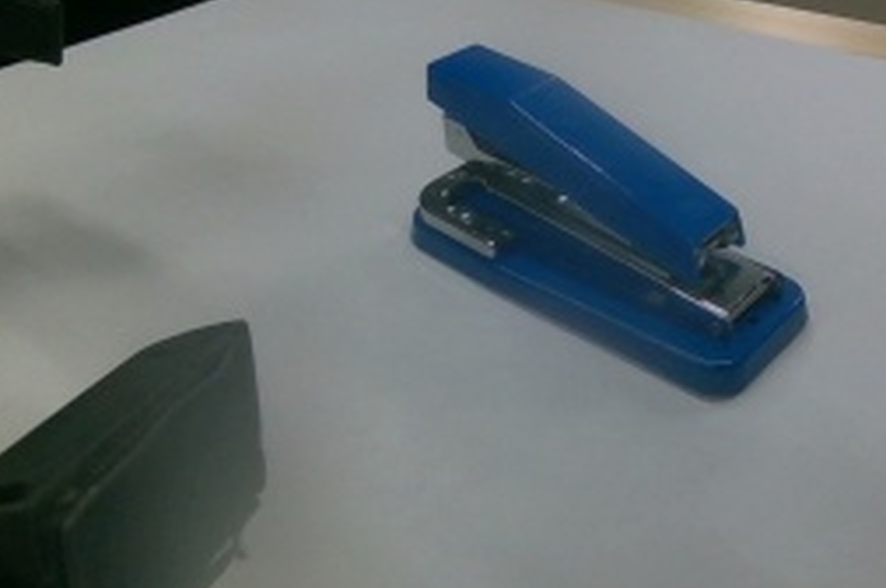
(1) How long do you think the blue stapler is (mm)? Tell me briefly.
Solution: Taking its longest dimension, the blue stapler measures about 130 mm.
